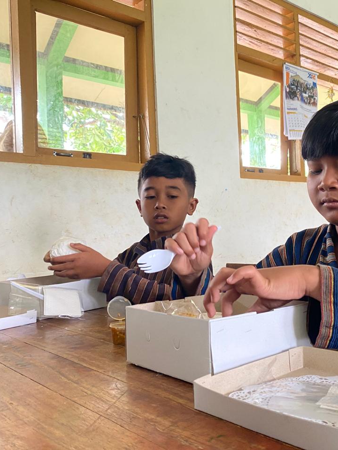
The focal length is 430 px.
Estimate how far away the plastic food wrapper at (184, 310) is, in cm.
73.8
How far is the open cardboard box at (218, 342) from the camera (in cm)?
56.9
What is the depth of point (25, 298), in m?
1.161
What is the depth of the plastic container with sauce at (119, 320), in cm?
104.2
